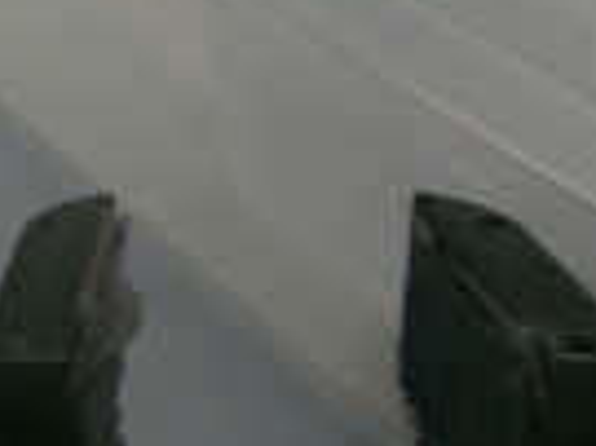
3D dist the spot at (x=130, y=50) to the spot at (x=289, y=170):
50 mm
the spot at (x=284, y=236) range from camera:
179 mm
the spot at (x=130, y=50)-the spot at (x=350, y=293) closer to camera:
the spot at (x=350, y=293)
the spot at (x=28, y=404)/the spot at (x=267, y=284) closer to camera:
the spot at (x=28, y=404)
